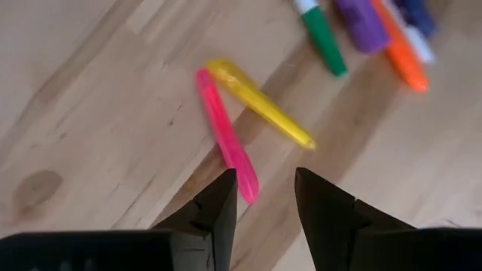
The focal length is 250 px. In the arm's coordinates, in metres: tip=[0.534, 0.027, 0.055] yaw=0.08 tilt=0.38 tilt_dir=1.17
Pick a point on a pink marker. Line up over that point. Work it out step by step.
Pink marker: at (225, 135)
Spot straight below the gripper: (246, 162)
Offset right in the picture ≈ -0.015 m
Offset up in the picture ≈ 0.017 m
Picture right, in the arm's axes = (cos(yaw), sin(yaw)) = (cos(0.08), sin(0.08)) = (0.997, 0.080)
Picture up, in the arm's axes = (-sin(yaw), cos(yaw)) = (-0.080, 0.997)
Move = offset right · picture right + offset up · picture up = -0.015 · (0.997, 0.080) + 0.017 · (-0.080, 0.997) = (-0.016, 0.016) m
New position = tip + move = (0.534, 0.027) + (-0.016, 0.016) = (0.518, 0.043) m
Distance to move = √((-0.016)² + 0.016²) = 0.023 m
Lined up before the move (within 0.02 m)? 0.023 ≥ 0.02, so no
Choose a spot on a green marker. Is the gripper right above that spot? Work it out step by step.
Green marker: at (322, 38)
Spot straight below the gripper: (246, 162)
Offset right in the picture ≈ 0.048 m
Offset up in the picture ≈ 0.080 m
Picture right, in the arm's axes = (cos(yaw), sin(yaw)) = (cos(0.08), sin(0.08)) = (0.997, 0.080)
Picture up, in the arm's axes = (-sin(yaw), cos(yaw)) = (-0.080, 0.997)
Move = offset right · picture right + offset up · picture up = 0.048 · (0.997, 0.080) + 0.080 · (-0.080, 0.997) = (0.041, 0.084) m
New position = tip + move = (0.534, 0.027) + (0.041, 0.084) = (0.575, 0.111) m
Distance to move = √(0.041² + 0.084²) = 0.093 m
Lined up (within 0.02 m)? 0.093 ≥ 0.02, so no
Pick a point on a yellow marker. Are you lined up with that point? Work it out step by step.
Yellow marker: at (259, 105)
Spot straight below the gripper: (246, 162)
Offset right in the picture ≈ 0.007 m
Offset up in the picture ≈ 0.037 m
Picture right, in the arm's axes = (cos(yaw), sin(yaw)) = (cos(0.08), sin(0.08)) = (0.997, 0.080)
Picture up, in the arm's axes = (-sin(yaw), cos(yaw)) = (-0.080, 0.997)
Move = offset right · picture right + offset up · picture up = 0.007 · (0.997, 0.080) + 0.037 · (-0.080, 0.997) = (0.004, 0.037) m
New position = tip + move = (0.534, 0.027) + (0.004, 0.037) = (0.538, 0.064) m
Distance to move = √(0.004² + 0.037²) = 0.037 m
Lined up (within 0.02 m)? 0.037 ≥ 0.02, so no
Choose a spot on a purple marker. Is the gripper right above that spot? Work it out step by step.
Purple marker: at (361, 27)
Spot straight below the gripper: (246, 162)
Offset right in the picture ≈ 0.072 m
Offset up in the picture ≈ 0.088 m
Picture right, in the arm's axes = (cos(yaw), sin(yaw)) = (cos(0.08), sin(0.08)) = (0.997, 0.080)
Picture up, in the arm's axes = (-sin(yaw), cos(yaw)) = (-0.080, 0.997)
Move = offset right · picture right + offset up · picture up = 0.072 · (0.997, 0.080) + 0.088 · (-0.080, 0.997) = (0.065, 0.093) m
New position = tip + move = (0.534, 0.027) + (0.065, 0.093) = (0.599, 0.120) m
Distance to move = √(0.065² + 0.093²) = 0.113 m
Lined up (within 0.02 m)? 0.113 ≥ 0.02, so no
